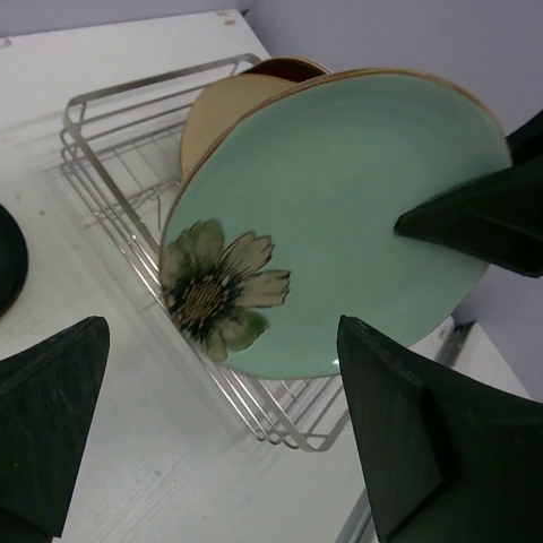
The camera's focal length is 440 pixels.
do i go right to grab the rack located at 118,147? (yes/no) No
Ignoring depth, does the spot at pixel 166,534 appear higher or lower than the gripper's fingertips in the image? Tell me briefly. The spot at pixel 166,534 is lower in the image.
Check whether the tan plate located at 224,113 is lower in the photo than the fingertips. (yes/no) No.
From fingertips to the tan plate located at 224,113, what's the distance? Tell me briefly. About 393 millimeters straight-line.
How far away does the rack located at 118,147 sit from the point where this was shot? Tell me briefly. Somewhere near 533 millimeters.
